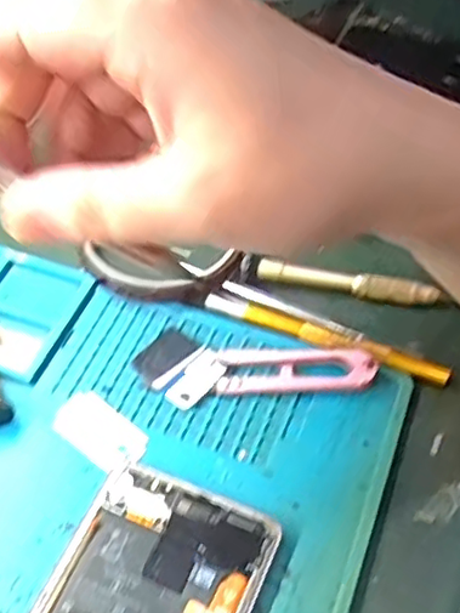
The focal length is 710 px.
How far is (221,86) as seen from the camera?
19.3 centimetres

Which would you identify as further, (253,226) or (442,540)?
(442,540)

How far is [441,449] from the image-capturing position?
305mm

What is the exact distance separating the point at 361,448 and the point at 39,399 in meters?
0.14

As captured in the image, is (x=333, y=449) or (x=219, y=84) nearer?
(x=219, y=84)

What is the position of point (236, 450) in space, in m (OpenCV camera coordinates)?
(0.003, 0.062, 0.299)

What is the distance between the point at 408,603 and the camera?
261 millimetres

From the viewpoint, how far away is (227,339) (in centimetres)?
33.7

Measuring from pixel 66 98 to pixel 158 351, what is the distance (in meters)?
0.13

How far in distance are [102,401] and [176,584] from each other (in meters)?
0.09

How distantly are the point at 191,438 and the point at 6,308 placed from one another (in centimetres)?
11.5

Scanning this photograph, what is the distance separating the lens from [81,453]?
0.29 meters

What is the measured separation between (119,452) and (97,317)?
7.7cm

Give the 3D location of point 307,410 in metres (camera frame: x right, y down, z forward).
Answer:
(0.034, 0.047, 0.317)

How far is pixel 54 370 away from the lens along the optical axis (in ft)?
1.06

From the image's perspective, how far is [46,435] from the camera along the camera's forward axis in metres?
0.30

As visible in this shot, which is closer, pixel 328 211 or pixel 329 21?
pixel 328 211

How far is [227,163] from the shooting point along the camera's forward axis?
194 mm

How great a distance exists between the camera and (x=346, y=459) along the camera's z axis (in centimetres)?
30.0

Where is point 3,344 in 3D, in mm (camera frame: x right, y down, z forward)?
(-108, 18, 331)

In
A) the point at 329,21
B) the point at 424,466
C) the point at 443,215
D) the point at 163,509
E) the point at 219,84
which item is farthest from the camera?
the point at 329,21

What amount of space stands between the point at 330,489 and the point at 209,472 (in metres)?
0.05

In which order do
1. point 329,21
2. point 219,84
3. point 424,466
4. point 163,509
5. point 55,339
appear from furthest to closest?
point 329,21 → point 55,339 → point 424,466 → point 163,509 → point 219,84
